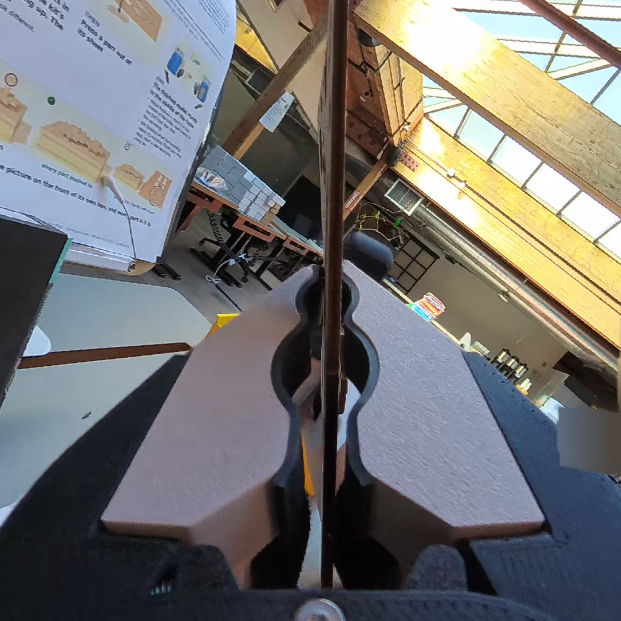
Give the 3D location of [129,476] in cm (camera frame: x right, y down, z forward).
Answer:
(-2.8, 2.6, 7.3)

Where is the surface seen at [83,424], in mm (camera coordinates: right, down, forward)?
(-222, 113, 467)

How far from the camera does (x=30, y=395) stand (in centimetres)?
45.2

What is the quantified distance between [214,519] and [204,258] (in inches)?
193.83

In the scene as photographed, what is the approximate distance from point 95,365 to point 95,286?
21.2 cm

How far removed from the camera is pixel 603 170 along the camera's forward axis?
4.059 m

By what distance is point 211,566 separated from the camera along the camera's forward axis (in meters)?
0.060

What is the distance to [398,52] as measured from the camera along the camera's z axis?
461.8cm

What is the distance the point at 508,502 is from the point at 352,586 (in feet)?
0.367

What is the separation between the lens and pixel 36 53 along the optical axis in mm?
340

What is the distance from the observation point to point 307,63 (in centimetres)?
479.9

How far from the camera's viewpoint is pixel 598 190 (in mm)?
4076

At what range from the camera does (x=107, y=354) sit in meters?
0.601

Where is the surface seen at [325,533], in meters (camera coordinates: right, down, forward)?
(0.005, 0.061, 0.126)

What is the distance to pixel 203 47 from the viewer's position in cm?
48.3
